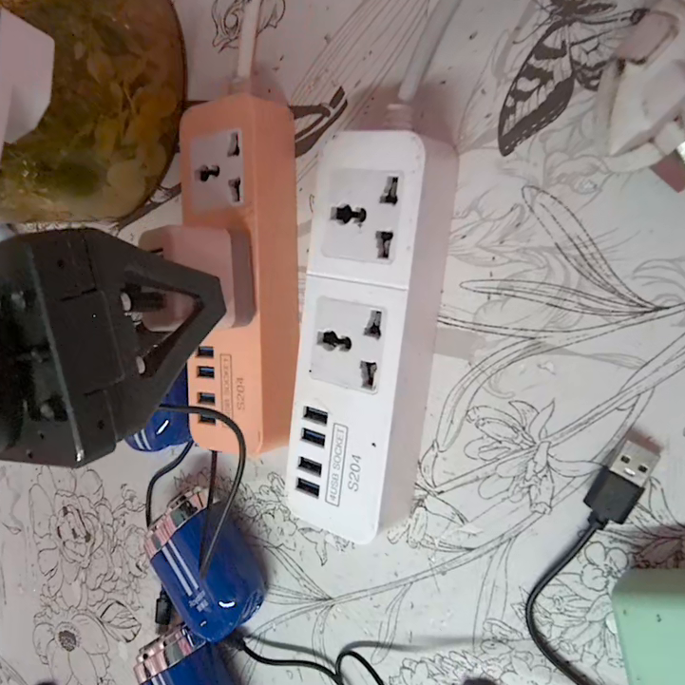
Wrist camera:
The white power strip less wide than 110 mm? Yes
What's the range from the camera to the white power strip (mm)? Looks like 252 mm.
